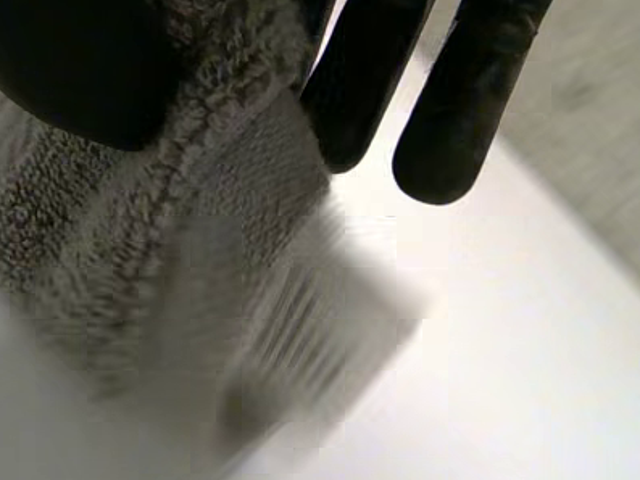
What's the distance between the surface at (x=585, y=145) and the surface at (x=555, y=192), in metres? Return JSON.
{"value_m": 0.047}
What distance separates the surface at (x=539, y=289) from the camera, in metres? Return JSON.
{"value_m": 0.386}
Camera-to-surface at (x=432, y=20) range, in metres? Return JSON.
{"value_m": 0.610}
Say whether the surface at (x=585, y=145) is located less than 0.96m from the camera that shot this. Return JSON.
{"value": true}
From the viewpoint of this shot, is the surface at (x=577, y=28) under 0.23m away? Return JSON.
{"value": false}
